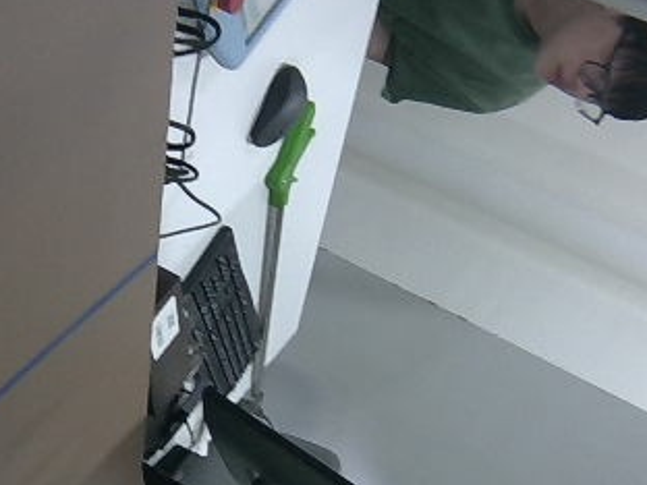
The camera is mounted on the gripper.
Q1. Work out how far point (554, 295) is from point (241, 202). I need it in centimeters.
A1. 144.3 cm or so.

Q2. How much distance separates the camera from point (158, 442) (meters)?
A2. That's 1.302 m.

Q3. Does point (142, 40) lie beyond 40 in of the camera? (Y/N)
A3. N.

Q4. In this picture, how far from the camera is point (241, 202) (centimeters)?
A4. The camera is 130.1 cm from point (241, 202).

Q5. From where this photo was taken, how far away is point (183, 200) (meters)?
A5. I'd estimate 1.131 m.

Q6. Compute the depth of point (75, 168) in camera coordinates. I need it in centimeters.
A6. Depth: 67.4 cm.

